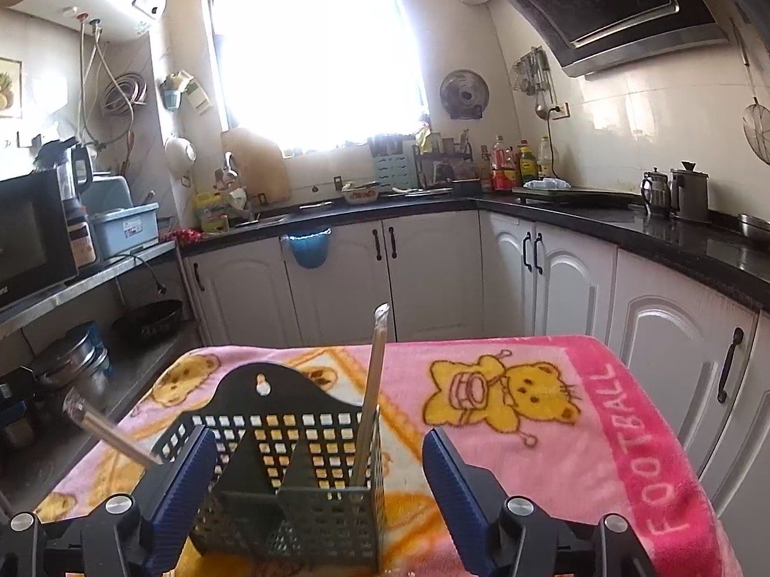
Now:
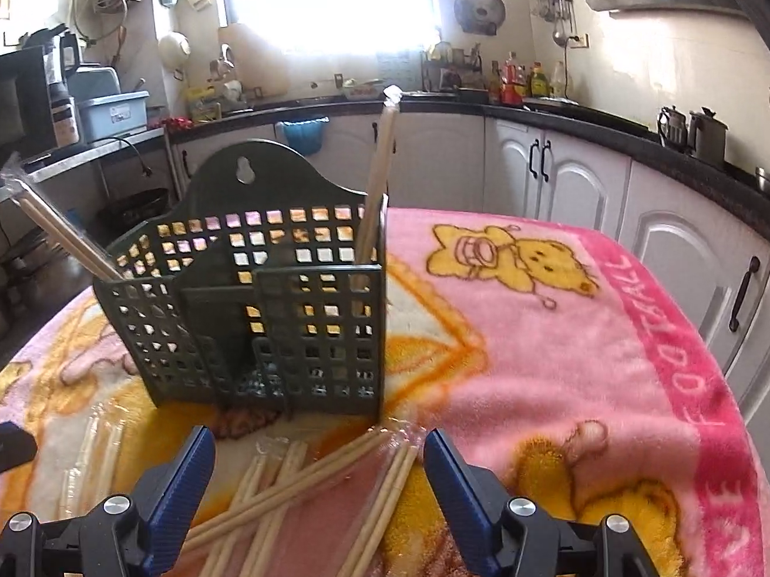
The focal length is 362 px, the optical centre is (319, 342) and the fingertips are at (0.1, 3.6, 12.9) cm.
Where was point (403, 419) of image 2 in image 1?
[397, 568]
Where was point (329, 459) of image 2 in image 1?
out of view
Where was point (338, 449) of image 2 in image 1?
out of view
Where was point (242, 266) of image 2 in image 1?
[266, 452]
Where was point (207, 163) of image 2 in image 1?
[230, 375]
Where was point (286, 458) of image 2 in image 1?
out of view
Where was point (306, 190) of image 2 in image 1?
[314, 402]
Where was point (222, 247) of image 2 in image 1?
[249, 441]
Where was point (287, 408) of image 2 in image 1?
[308, 562]
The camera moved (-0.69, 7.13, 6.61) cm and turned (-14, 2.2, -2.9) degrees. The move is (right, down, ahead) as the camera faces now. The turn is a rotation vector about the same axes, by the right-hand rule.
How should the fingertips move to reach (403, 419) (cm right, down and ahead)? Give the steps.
Match in image 1: (397, 568)
Lens distortion: too large to triangulate
Depth by eye ≈ 21.7 cm
Right of the camera ≈ 5.2 cm
Down from the camera ≈ 4.8 cm
From the fingertips = (right, down, depth) - fingertips = (5.2, 4.8, 21.7) - (0.1, 3.6, 12.9) = (5.1, 1.2, 8.8) cm
Between the fingers? no
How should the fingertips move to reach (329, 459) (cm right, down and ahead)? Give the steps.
Match in image 1: out of view, so can't triangulate
Depth by eye ≈ 19.4 cm
Right of the camera ≈ 0.6 cm
Down from the camera ≈ 6.5 cm
From the fingertips = (right, down, depth) - fingertips = (0.6, 6.5, 19.4) - (0.1, 3.6, 12.9) = (0.5, 2.9, 6.5) cm
Between the fingers? no
